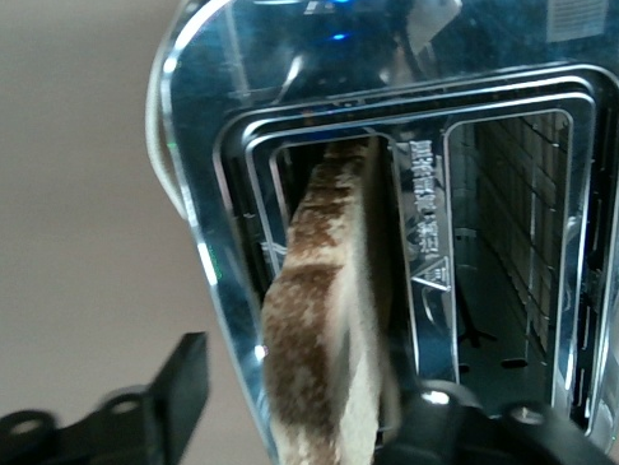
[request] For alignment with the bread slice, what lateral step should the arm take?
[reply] 1.1 cm to the right
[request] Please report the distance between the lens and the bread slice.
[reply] 13.1 cm
